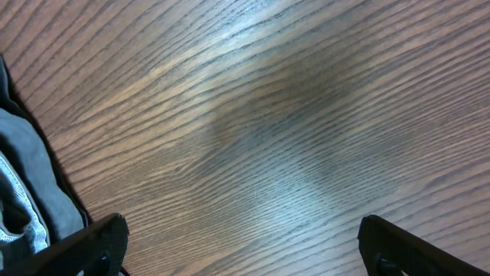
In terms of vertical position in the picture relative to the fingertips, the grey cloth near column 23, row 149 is further up.
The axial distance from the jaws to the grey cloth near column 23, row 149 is 119 mm.
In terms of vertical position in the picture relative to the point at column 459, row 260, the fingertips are further up.
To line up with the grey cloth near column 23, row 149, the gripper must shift left.
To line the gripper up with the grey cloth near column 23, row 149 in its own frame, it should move 194 mm to the left and 28 mm down.
